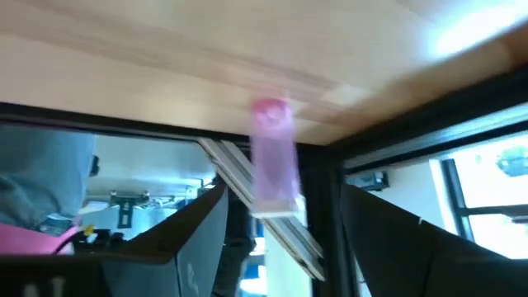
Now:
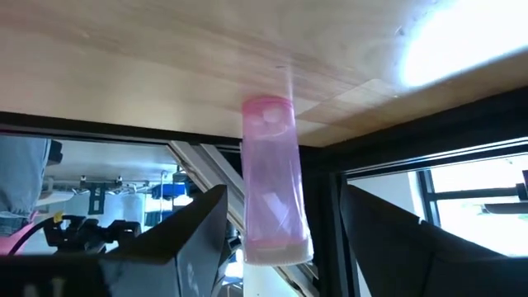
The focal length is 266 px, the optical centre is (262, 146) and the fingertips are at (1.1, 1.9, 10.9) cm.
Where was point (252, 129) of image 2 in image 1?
[256, 128]
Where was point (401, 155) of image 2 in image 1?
[395, 144]
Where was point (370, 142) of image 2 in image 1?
[362, 137]
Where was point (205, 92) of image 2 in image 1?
[222, 96]
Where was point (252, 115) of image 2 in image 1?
[257, 114]
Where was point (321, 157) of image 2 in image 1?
[324, 155]
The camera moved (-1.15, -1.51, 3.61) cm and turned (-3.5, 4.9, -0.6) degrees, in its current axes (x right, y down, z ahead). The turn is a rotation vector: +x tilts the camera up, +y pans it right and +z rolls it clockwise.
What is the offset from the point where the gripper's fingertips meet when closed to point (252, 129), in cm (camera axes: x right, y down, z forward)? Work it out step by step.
Same point in image 1: (256, 128)
Lens distortion: small
Without the rotation = (256, 128) rotated by (3.5, -4.9, 0.6) degrees = (233, 111)
Parallax in x = 233 − 252 = -19 px
Pixels from centre = 233 − 262 = -29 px
Depth = (focal length × move right − pixels from centre × move ahead) / parallax = (266 × (-1.15) − (-29) × 3.61) / (-19) = (-305.9 − (-104.69)) / (-19) = -201.21 / (-19) = 10.6 cm
Right of the camera = (x − centre x) × depth / focal length = (252 − 262) × 10.6 / 266 = -0.4 cm
Down from the camera = (y − centre y) × depth / focal length = (129 − 146) × 10.6 / 266 = -0.7 cm
Offset = (right, down, depth) − fingertips = (-0.4, -0.7, 10.6) − (1.1, 1.9, 10.9) = (-1.5, -2.6, -0.3) cm
Between the fingers? no
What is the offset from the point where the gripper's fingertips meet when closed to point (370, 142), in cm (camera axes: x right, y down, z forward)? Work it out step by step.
Same point in image 1: (362, 137)
Lens distortion: small
Without the rotation = (362, 137) rotated by (3.5, -4.9, 0.6) degrees = (337, 122)
Parallax in x = 337 − 370 = -33 px
Pixels from centre = 337 − 262 = 75 px
Depth = (focal length × move right − pixels from centre × move ahead) / parallax = (266 × (-1.15) − 75 × 3.61) / (-33) = (-305.9 − 270.75) / (-33) = -576.65 / (-33) = 17.5 cm
Right of the camera = (x − centre x) × depth / focal length = (370 − 262) × 17.5 / 266 = 7.1 cm
Down from the camera = (y − centre y) × depth / focal length = (142 − 146) × 17.5 / 266 = -0.3 cm
Offset = (right, down, depth) − fingertips = (7.1, -0.3, 17.5) − (1.1, 1.9, 10.9) = (6.0, -2.2, 6.6) cm
Between the fingers? no
